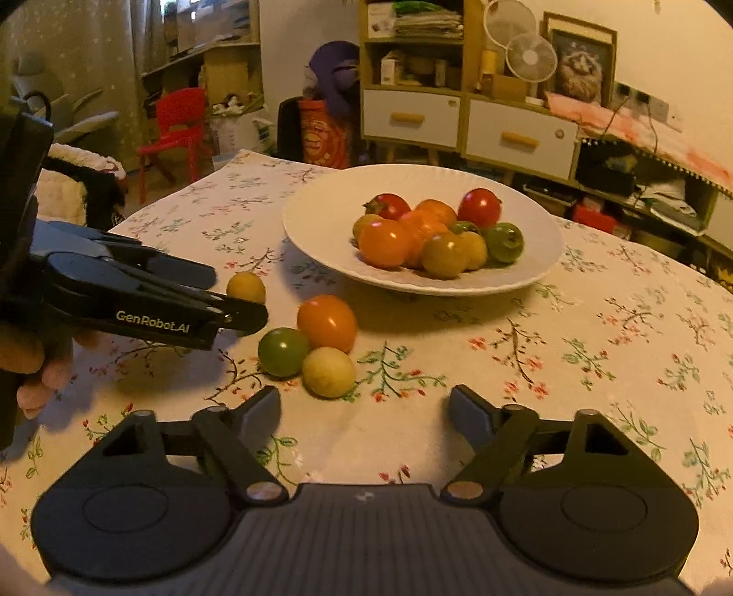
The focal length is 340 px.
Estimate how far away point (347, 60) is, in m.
1.078
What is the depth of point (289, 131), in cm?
131.2
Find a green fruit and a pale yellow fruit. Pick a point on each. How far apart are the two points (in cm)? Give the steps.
Green fruit: pixel (283, 348), depth ≈ 16.9 cm
Pale yellow fruit: pixel (329, 371), depth ≈ 16.0 cm
Difference across the image ≈ 2.6 cm
Depth difference = 16.9 − 16.0 = 0.9 cm
Straight-line distance = √(difference across the image² + depth difference²) = √(2.6² + 0.9²) = 2.8 cm
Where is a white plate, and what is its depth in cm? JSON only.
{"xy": [319, 216], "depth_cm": 25.9}
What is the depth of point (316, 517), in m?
0.048
